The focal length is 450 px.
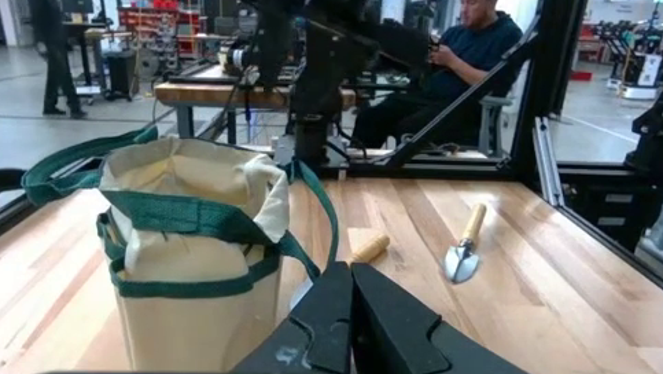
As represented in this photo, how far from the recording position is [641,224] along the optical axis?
79.1 centimetres

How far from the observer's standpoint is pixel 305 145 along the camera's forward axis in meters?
0.752

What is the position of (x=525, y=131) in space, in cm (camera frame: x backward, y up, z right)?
(-75.8, 9.1, 32.1)

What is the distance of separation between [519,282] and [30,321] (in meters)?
0.483

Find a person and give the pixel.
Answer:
(470,39)

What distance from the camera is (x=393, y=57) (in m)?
0.373

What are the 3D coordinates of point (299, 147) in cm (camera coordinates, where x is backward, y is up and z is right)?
(-75.8, 6.5, -5.4)

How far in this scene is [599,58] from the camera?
13.163 feet

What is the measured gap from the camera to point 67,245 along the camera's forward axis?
49.8 centimetres

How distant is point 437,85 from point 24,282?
1.781m

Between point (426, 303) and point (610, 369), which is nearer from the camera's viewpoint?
point (610, 369)

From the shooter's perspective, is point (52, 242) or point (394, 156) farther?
point (394, 156)

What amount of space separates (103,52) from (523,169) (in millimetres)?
3989

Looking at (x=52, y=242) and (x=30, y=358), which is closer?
(x=30, y=358)

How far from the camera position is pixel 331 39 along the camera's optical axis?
0.374 meters

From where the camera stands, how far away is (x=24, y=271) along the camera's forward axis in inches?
17.38

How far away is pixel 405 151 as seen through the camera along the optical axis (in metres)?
0.786

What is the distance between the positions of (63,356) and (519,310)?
0.410 metres
